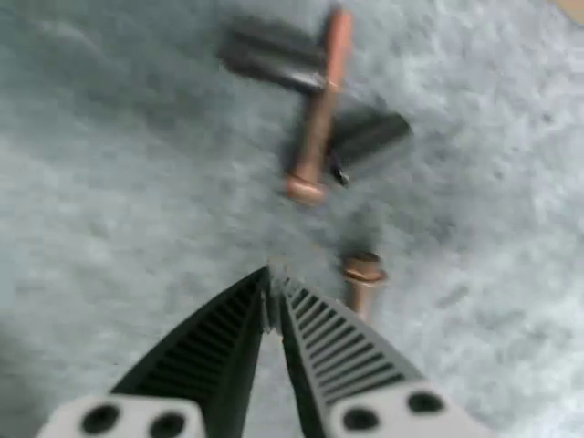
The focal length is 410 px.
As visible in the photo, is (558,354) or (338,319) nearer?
(338,319)

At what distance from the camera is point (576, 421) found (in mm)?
239

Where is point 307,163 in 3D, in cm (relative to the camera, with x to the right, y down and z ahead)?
(0.6, -2.2, 16.8)

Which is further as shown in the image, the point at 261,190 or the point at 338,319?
the point at 261,190

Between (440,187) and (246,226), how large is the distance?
0.09 metres

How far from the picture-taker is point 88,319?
17.1 cm

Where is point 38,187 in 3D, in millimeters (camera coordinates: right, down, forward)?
(-96, -12, 157)

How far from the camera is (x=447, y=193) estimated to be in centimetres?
19.4

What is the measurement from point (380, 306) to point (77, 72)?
0.16 meters

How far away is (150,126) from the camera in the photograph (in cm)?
16.1

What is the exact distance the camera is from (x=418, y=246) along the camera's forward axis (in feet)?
0.64

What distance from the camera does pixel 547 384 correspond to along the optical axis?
228mm

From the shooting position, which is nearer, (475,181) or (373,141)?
(373,141)

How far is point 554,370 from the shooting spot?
0.745ft

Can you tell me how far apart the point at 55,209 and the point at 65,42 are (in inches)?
2.44

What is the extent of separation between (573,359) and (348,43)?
0.688 ft

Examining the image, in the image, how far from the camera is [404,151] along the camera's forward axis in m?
0.18
